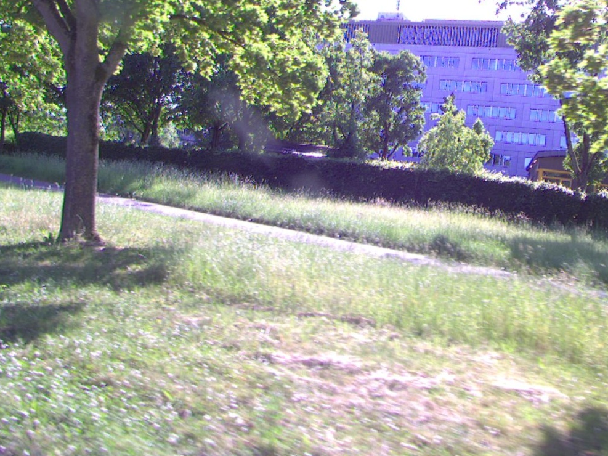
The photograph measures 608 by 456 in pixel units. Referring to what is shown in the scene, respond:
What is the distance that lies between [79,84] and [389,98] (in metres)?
34.9

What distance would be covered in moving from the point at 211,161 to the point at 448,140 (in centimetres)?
1350

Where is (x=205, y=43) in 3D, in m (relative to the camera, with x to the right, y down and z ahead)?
(-2.19, -4.02, 13.96)

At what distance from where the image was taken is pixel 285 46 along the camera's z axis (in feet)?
40.9

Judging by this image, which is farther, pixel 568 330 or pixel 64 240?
pixel 64 240

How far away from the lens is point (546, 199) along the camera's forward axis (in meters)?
27.7

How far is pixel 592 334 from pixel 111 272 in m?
5.51

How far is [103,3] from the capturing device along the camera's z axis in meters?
8.95

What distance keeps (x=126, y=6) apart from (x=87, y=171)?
235cm

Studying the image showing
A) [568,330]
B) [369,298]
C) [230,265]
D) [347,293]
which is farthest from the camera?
[230,265]

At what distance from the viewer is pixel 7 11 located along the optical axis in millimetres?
11133

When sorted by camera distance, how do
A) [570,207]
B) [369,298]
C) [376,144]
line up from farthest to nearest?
[376,144] → [570,207] → [369,298]

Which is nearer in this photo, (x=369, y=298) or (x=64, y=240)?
(x=369, y=298)

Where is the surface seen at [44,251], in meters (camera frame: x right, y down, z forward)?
(-3.38, 0.28, 8.52)

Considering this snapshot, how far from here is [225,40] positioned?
37.2ft

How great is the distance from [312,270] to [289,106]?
249 inches

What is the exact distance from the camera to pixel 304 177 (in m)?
33.1

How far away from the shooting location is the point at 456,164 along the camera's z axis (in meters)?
30.1

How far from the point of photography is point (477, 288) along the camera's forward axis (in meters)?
6.76

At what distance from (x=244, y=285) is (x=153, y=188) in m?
16.2

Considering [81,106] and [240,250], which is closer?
[240,250]

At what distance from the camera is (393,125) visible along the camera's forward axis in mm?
42752

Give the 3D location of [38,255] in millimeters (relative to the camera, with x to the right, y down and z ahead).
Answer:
(-3301, 319, 8170)
